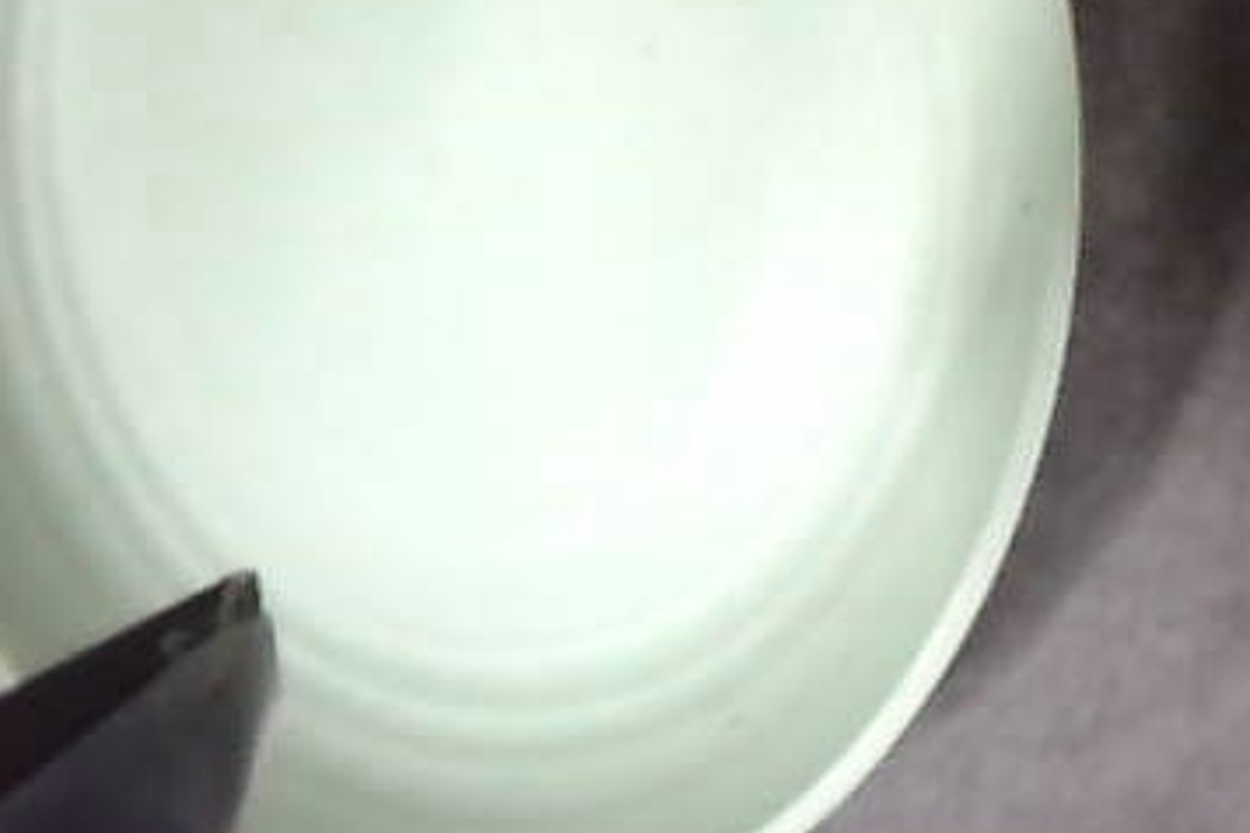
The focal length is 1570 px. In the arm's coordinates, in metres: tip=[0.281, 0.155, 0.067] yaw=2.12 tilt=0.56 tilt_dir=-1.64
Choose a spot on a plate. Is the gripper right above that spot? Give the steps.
Plate: pixel (453, 176)
Spot straight below the gripper: (959, 533)
Error right in the image ≈ -0.080 m
Error up in the image ≈ 0.038 m
Image right, in the arm's axes = (cos(yaw), sin(yaw)) = (cos(2.12), sin(2.12)) = (-0.522, 0.853)
Image up, in the arm's axes = (-sin(yaw), cos(yaw)) = (-0.853, -0.522)
Move = error right × image right + error up × image up = -0.080 × (-0.522, 0.853) + 0.038 × (-0.853, -0.522) = (0.009, -0.088) m
Goal = tip + move = (0.281, 0.155) + (0.009, -0.088) = (0.290, 0.067) m
Distance to move = √(0.009² + (-0.088)²) = 0.088 m
Lined up (within 0.02 m)? 0.088 ≥ 0.02, so no
